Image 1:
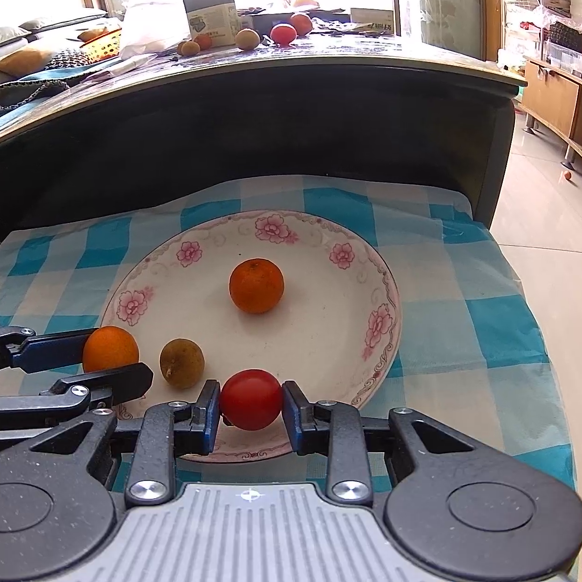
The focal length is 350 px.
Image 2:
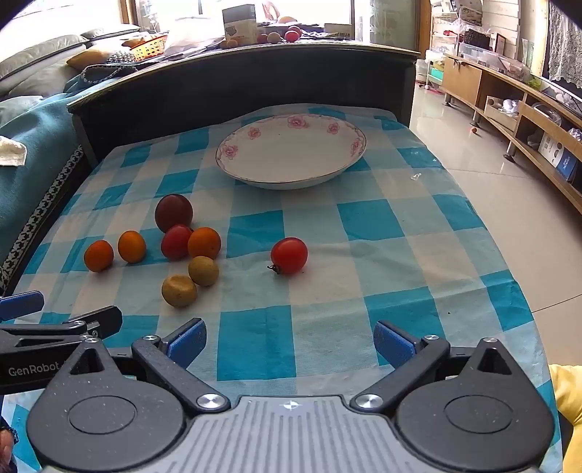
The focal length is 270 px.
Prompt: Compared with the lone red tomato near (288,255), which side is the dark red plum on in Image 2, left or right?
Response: Left.

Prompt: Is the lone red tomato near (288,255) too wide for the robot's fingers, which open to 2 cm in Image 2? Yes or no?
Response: Yes.

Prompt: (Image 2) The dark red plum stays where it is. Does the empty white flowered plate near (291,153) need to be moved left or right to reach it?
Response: Left.

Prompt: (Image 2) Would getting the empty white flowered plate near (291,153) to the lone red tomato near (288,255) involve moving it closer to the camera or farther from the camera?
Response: Closer.

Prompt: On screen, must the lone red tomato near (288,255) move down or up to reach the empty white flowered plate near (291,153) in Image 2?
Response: Up.

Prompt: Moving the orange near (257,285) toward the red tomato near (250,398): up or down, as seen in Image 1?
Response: Down.

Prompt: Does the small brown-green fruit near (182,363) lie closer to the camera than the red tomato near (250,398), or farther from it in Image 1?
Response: Farther.

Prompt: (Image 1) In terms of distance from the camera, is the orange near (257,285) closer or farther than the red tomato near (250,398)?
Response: Farther.

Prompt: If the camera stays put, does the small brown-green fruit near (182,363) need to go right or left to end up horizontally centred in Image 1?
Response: Right.

